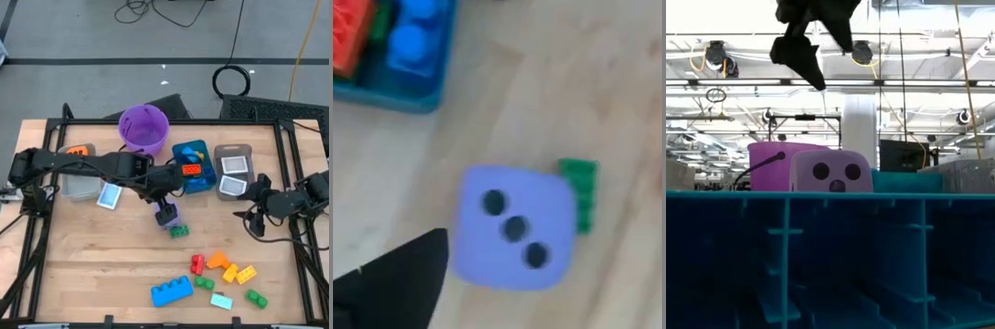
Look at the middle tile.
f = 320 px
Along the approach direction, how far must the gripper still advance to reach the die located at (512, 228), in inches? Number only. 3.3
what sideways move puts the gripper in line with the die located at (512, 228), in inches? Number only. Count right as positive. -0.7
